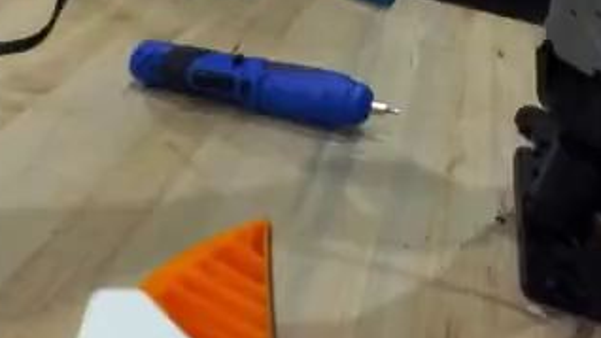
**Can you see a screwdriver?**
yes

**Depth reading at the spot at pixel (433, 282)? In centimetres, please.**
43.6

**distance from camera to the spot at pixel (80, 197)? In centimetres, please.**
44.2

